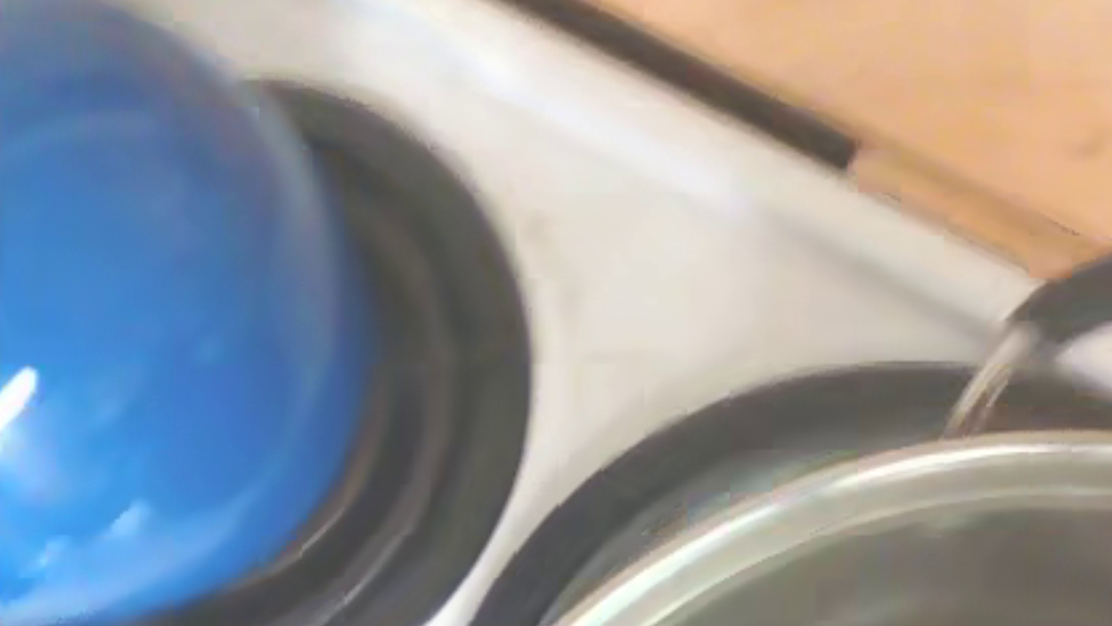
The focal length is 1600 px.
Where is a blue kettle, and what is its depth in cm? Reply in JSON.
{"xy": [102, 319], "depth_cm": 32.0}
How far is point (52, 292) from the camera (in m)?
0.31
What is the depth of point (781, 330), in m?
0.43
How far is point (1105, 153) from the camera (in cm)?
42.6
